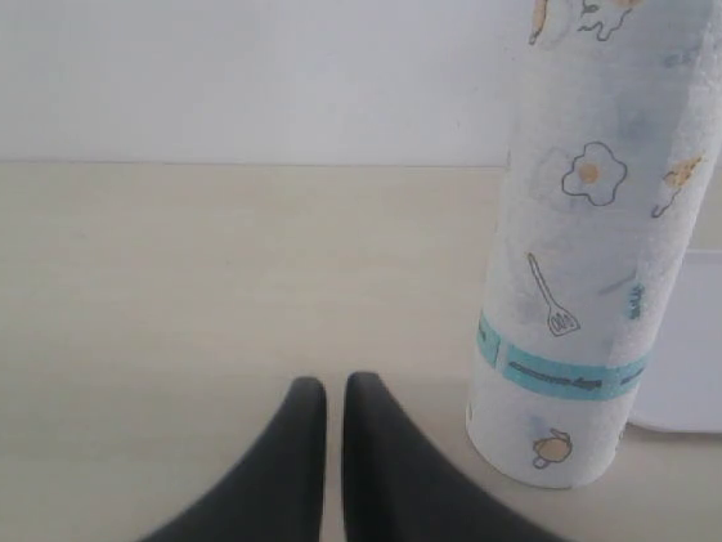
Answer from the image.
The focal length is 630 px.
how much left or right till im lined up with the tray at (704, 349)
Use inches.
Answer: 9.5 in right to line up with the tray at (704, 349).
Along the approach vector, what's the offset from the TCP to the tray at (704, 349), in inches?
Answer: Still 10.9 in.
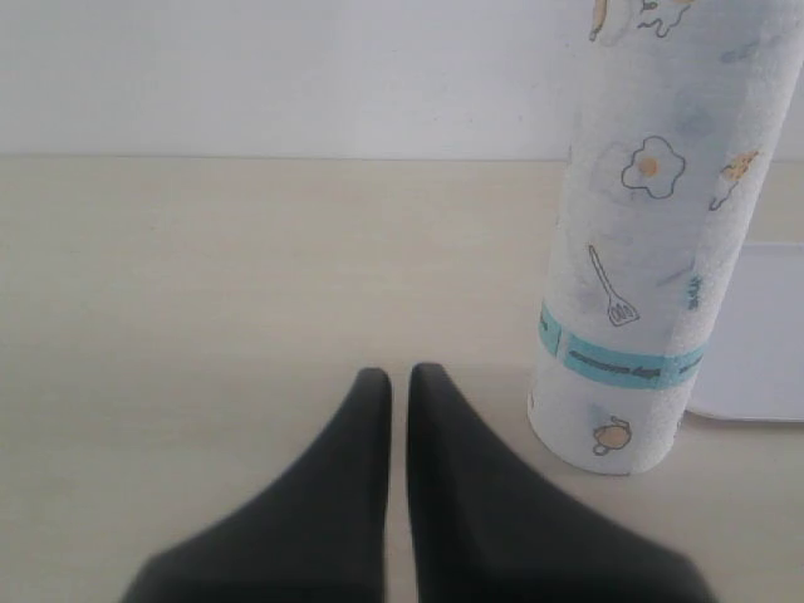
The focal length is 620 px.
how much left or right till im lined up with the tray at (755, 338)
Use inches.
Answer: 9.3 in right to line up with the tray at (755, 338).
Along the approach vector, what's the offset from the TCP to the tray at (755, 338), in inches?
Answer: Still 10.9 in.
